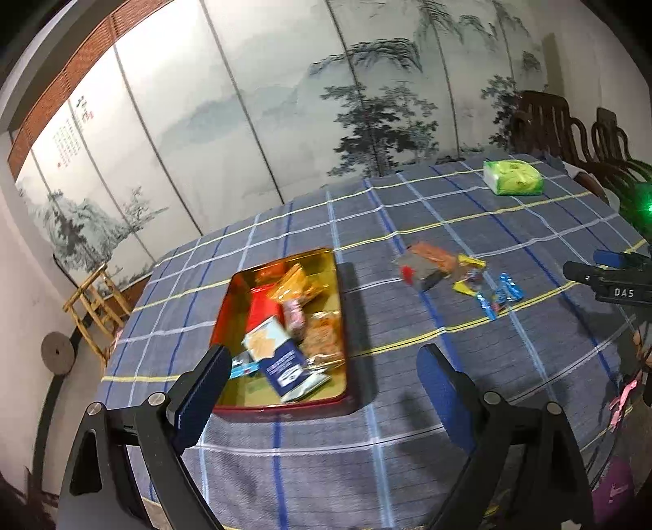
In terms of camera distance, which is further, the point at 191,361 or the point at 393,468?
the point at 191,361

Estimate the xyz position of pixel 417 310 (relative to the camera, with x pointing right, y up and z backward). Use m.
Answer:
(0.119, -0.043, -0.306)

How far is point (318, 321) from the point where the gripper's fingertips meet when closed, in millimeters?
183

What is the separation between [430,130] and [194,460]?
1.41 meters

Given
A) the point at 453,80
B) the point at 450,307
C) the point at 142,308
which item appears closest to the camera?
the point at 450,307

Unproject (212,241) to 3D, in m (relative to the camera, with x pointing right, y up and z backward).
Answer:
(-0.322, 0.101, -0.663)

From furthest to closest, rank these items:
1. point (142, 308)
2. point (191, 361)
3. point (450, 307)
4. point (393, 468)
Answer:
point (142, 308) > point (191, 361) > point (450, 307) > point (393, 468)

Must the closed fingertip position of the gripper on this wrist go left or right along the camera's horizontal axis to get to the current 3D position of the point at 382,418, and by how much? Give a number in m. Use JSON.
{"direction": "right", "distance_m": 0.058}

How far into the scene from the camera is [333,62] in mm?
764

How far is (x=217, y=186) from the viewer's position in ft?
3.63

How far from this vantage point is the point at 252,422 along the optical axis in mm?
250

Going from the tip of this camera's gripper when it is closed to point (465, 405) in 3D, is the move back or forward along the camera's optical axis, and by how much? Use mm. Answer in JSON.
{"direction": "back", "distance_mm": 65}

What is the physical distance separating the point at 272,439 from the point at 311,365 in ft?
0.32

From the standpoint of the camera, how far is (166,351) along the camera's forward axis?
0.38 m

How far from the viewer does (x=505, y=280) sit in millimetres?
267

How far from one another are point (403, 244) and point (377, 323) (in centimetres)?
16.2

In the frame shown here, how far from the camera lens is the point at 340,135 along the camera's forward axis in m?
0.99

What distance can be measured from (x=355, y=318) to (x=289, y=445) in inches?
7.17

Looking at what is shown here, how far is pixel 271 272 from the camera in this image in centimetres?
40.6

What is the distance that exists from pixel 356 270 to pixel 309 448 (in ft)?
0.88

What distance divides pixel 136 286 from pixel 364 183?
174.6 cm

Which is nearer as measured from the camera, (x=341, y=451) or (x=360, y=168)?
(x=341, y=451)

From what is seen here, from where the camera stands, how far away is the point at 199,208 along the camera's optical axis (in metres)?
1.17

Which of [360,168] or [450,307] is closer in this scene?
[450,307]

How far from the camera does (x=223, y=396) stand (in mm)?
286

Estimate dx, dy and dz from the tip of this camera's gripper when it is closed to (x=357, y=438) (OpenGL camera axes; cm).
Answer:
(3.3, -12.6, -8.2)

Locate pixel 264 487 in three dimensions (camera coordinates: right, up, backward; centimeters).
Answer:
(-6.3, -22.0, -18.9)
